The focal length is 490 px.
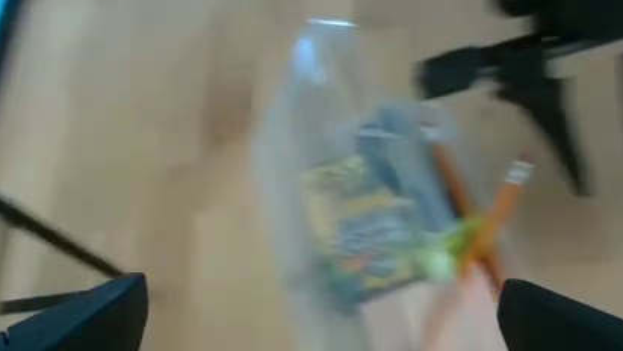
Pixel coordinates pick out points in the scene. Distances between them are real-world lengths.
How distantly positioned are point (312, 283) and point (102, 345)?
265 mm

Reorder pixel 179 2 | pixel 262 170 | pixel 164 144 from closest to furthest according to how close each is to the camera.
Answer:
1. pixel 262 170
2. pixel 164 144
3. pixel 179 2

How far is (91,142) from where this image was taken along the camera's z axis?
0.449 metres

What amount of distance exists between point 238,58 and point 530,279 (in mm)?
310

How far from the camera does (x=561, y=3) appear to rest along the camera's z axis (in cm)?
25.3

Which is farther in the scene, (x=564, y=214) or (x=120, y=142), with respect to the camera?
(x=120, y=142)

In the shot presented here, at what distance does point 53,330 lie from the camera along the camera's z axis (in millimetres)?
71

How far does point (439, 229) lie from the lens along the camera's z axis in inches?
13.06

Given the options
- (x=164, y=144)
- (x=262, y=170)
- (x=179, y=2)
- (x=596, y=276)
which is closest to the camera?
(x=596, y=276)

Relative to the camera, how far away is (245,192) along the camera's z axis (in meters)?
0.389

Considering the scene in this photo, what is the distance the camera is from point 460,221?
1.095 ft

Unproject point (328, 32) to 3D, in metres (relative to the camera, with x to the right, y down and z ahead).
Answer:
(0.015, -0.129, 0.457)

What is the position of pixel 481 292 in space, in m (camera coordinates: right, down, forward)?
(0.108, 0.075, 0.313)

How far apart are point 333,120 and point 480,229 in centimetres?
14.4

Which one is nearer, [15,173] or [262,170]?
[262,170]

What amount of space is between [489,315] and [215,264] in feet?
0.632

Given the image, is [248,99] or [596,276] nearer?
[596,276]

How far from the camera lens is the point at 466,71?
0.261 metres

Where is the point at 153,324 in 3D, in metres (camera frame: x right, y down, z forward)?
(-0.117, 0.110, 0.347)

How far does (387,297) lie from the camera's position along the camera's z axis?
12.66 inches

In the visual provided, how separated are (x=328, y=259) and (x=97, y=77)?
0.316 meters

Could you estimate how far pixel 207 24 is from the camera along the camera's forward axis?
1.630ft

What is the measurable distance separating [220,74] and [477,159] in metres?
0.240
